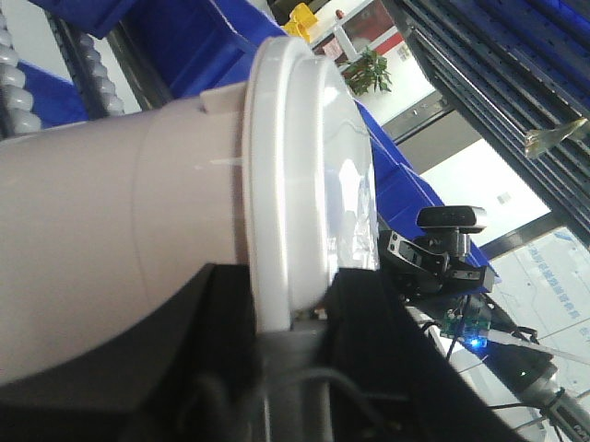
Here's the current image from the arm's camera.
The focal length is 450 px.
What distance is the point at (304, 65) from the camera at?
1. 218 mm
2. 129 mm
2

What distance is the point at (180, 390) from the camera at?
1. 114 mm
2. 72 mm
2

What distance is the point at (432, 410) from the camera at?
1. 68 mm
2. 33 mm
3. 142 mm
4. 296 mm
1

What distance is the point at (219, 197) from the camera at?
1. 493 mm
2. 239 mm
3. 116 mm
3

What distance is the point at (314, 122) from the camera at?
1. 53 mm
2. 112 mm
2

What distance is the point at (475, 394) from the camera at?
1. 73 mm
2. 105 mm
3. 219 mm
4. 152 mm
1

